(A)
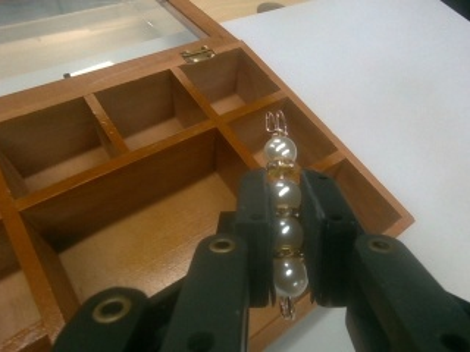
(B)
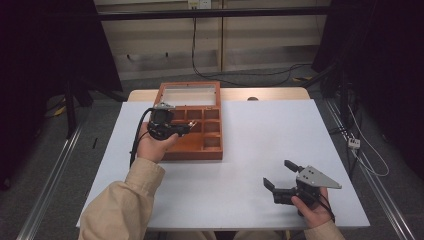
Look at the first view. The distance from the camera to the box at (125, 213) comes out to 22.2 cm.
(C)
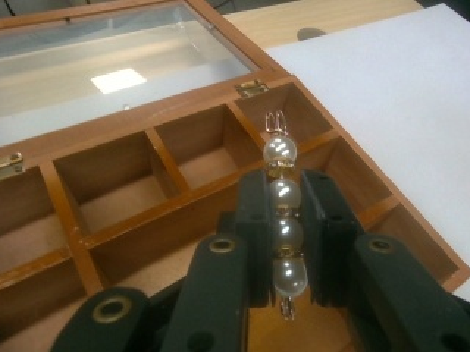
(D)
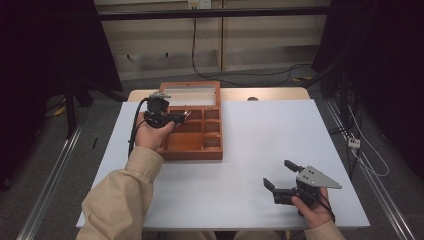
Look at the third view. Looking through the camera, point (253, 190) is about 9.2 cm away.
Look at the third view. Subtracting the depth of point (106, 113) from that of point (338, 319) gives -6.9 cm.
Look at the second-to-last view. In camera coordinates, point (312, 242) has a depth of 8.1 cm.
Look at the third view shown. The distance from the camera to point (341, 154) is 24.2 cm.
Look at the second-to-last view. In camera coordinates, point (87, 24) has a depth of 31.6 cm.
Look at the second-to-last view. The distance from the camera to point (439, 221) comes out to 26.5 cm.
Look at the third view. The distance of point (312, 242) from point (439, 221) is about 24.4 cm.
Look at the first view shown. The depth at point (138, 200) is 22.1 cm.
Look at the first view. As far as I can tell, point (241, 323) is 5.1 cm from the camera.
